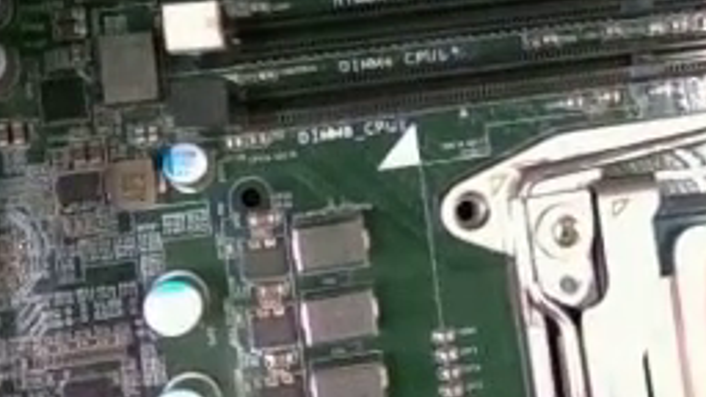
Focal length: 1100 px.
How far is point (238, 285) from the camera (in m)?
0.160
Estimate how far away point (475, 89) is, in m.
0.166
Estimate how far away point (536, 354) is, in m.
0.160
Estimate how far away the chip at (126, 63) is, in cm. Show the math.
Actual size ~ 1.0 cm
Edge pixels: (124, 33), (131, 104)
Apparent size = sqrt((131 - 124)**2 + (104 - 33)**2) = 71 px
Depth = focal length * actual size / apparent size = 1100 * 1.0 / 71 = 15.5 cm
